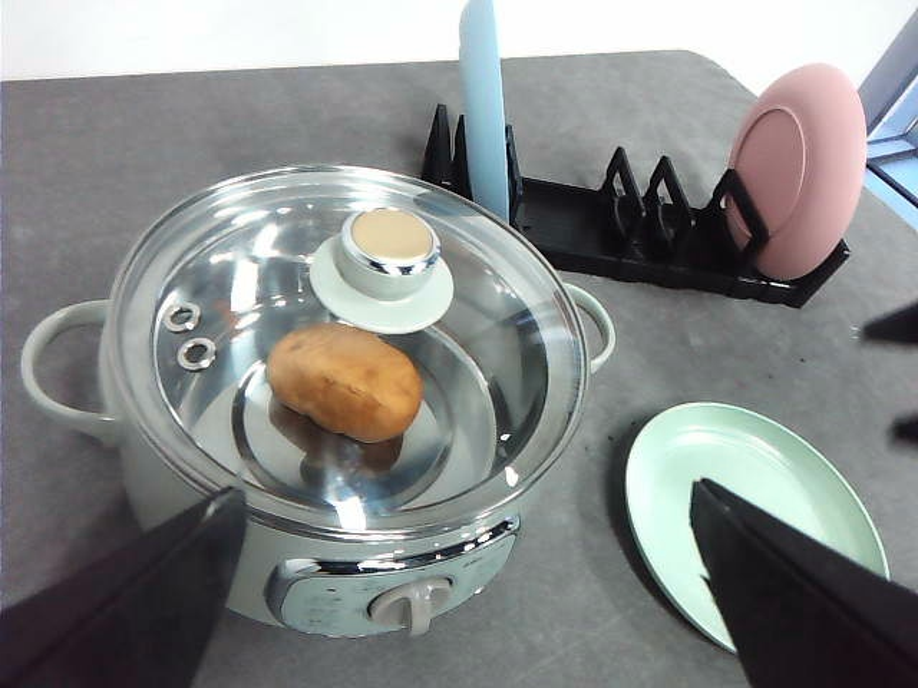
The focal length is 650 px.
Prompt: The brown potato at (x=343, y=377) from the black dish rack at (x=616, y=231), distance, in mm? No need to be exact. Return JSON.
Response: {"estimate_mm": 379}

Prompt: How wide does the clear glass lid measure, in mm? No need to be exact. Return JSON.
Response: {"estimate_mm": 237}

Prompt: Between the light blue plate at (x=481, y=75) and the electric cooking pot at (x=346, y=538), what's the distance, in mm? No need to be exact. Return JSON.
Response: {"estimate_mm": 339}

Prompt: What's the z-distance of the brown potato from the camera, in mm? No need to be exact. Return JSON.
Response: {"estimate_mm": 363}

